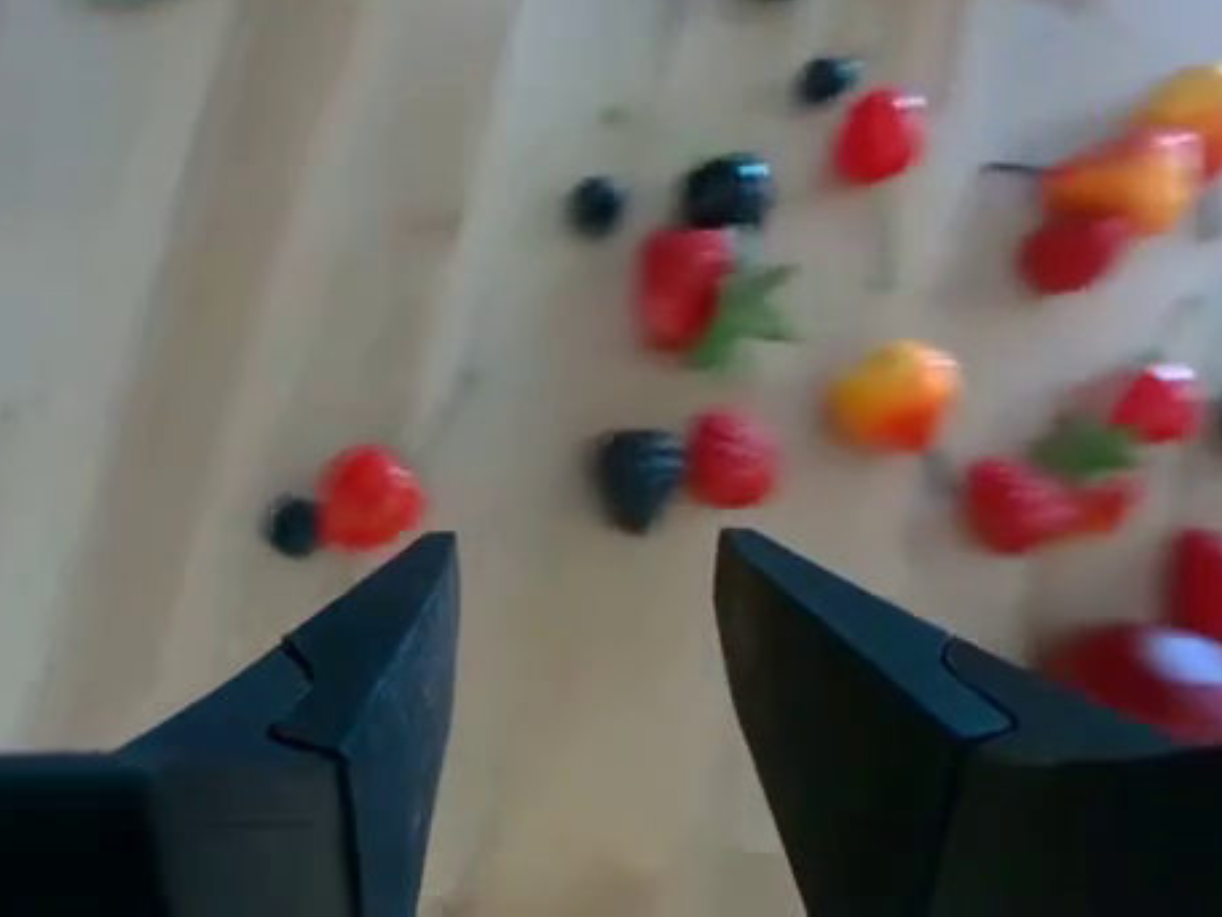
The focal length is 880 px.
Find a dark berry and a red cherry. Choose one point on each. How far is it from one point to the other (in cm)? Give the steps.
Dark berry: at (639, 459), depth ≈ 21.6 cm
Red cherry: at (883, 135), depth ≈ 23.7 cm
Difference in the image plane ≈ 11.2 cm
Depth difference = 23.7 − 21.6 = 2.1 cm
Total distance = √(difference in the image plane² + depth difference²) = √(11.2² + 2.1²) = 11.4 cm
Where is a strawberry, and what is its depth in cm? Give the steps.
Position in the image: (732, 446)
Edge pixels: (732, 411), (732, 508)
Apparent size = 508 − 411 = 97 px
Real size ≈ 2.5 cm
Distance from the camera = focal length × real size ÷ apparent size = 880 × 2.5 ÷ 97 = 22.7 cm
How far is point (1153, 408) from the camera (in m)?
0.234
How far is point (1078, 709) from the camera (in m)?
0.062
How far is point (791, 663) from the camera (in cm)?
8.3
